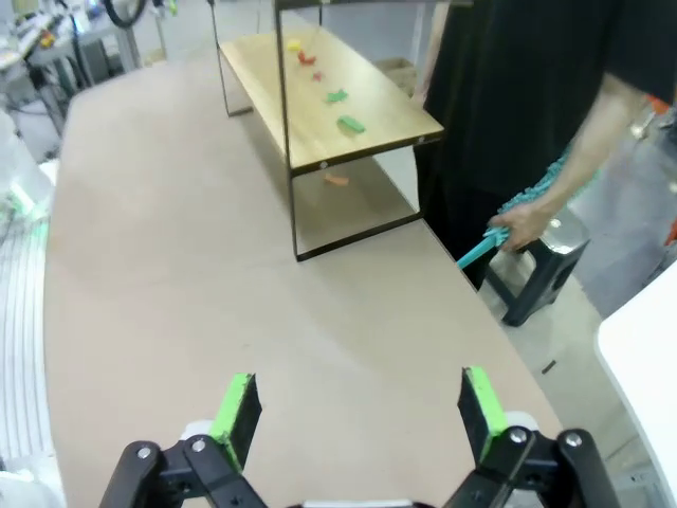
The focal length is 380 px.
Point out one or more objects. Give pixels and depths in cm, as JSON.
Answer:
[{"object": "teal handle", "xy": [476, 251], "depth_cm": 75.6}, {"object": "shelf", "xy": [361, 132], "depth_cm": 43.3}, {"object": "stool", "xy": [534, 278], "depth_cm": 121.2}]

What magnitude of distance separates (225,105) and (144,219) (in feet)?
0.97

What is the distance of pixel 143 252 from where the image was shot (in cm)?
52.6

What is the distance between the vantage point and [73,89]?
199.5cm

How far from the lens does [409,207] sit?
582mm

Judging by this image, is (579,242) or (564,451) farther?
(579,242)

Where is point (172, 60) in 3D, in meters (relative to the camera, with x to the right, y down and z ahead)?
(-0.456, -0.565, 0.898)

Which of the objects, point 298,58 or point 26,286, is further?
point 26,286

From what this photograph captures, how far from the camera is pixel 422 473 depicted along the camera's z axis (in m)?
0.36

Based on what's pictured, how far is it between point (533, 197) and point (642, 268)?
158.0 centimetres

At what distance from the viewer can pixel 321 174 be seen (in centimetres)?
62.3

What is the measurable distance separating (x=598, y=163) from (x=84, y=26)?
8.081ft

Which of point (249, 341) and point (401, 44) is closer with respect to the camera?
point (249, 341)

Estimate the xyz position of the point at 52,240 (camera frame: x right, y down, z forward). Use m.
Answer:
(-0.495, -0.038, 0.537)

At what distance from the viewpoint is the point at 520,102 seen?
1.771 ft

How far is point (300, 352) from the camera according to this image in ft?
1.46

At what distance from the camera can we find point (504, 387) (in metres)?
0.42

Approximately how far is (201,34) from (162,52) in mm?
570
